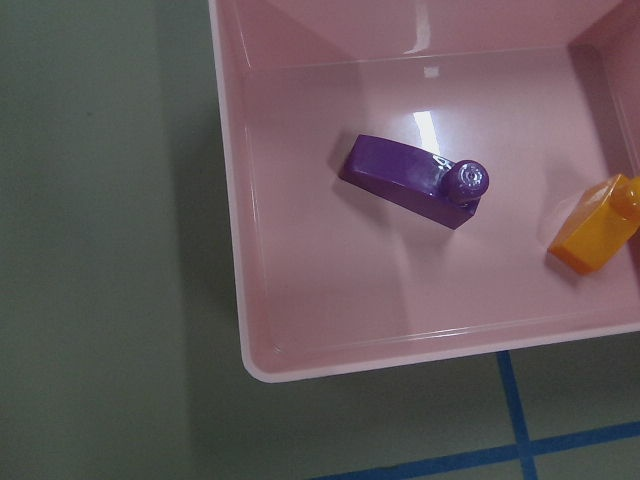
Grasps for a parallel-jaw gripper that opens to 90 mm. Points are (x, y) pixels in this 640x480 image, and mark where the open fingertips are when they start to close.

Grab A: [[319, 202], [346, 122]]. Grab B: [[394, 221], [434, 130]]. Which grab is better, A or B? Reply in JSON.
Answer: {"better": "B", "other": "slips"}

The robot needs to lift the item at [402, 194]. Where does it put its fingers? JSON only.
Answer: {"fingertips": [[399, 207], [426, 142]]}

